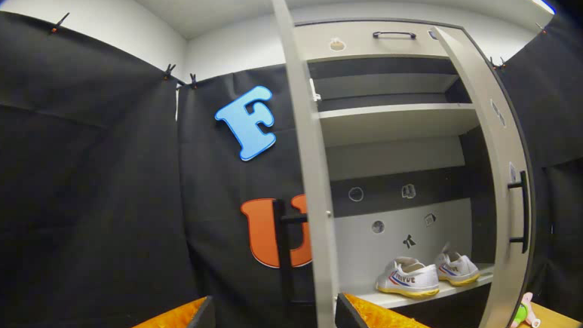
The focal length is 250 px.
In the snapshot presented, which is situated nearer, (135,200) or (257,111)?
(135,200)

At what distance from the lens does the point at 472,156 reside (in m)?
0.590

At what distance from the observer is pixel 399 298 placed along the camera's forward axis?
0.396 m

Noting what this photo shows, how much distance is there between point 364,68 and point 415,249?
59.6 centimetres

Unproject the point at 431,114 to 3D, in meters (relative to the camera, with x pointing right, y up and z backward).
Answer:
(0.317, 0.136, -0.477)

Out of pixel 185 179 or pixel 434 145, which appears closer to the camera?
pixel 434 145

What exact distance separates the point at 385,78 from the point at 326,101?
20.6 cm

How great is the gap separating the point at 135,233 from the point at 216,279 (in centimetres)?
40.8

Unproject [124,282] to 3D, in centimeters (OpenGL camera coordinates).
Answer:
(-54.1, -41.4, -54.7)

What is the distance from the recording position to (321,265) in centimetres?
17.5

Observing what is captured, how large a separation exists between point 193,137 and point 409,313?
1115 mm

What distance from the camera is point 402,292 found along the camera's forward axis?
1.307 ft

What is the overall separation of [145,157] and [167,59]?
109.6cm

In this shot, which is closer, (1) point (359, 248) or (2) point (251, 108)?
(1) point (359, 248)

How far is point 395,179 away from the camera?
67.0 cm

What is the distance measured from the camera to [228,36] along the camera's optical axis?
1.607m

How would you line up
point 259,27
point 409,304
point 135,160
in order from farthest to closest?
1. point 259,27
2. point 135,160
3. point 409,304

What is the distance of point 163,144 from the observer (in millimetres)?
894

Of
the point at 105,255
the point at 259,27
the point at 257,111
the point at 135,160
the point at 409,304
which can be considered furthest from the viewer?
the point at 259,27

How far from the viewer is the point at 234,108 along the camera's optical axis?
1.061m

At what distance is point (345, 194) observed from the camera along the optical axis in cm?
67.9

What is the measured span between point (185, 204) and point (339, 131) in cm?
71.3

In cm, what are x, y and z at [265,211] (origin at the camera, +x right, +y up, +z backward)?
(-10.1, -21.3, -93.2)
